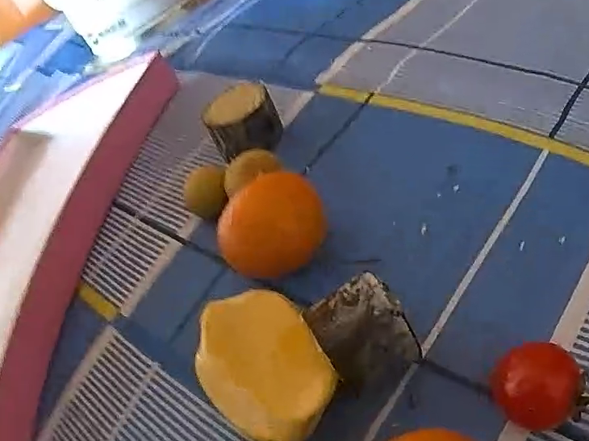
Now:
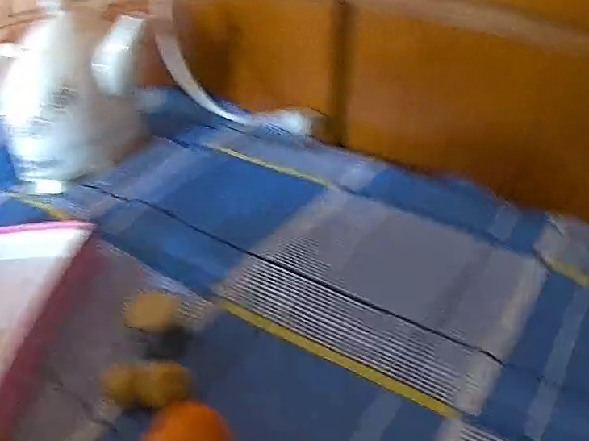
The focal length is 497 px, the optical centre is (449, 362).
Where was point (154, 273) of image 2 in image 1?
[235, 80]
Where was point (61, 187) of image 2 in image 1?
[133, 46]
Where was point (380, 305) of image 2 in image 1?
[513, 64]
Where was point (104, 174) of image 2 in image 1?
[177, 20]
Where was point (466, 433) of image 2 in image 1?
out of view
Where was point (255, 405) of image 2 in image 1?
[364, 181]
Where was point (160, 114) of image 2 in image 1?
out of view
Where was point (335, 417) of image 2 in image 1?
[468, 182]
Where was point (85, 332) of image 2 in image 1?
[160, 155]
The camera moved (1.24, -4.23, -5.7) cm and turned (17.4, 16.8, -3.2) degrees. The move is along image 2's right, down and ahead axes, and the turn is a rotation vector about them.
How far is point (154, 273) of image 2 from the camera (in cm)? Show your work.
In image 1: (235, 80)
Lens distortion: too large to triangulate
Depth by eye ≈ 29.4 cm
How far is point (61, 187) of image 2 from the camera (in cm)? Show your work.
In image 1: (133, 46)
Lens distortion: too large to triangulate
Depth by eye ≈ 34.5 cm
